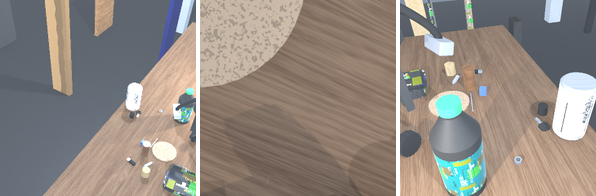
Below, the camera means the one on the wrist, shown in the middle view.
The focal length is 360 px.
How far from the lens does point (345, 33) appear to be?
16.2 centimetres

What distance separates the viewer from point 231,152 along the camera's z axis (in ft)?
0.582

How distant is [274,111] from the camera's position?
172 millimetres

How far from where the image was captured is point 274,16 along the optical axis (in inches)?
6.28

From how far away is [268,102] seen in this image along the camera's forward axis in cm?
17.1

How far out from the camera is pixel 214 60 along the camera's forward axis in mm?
165
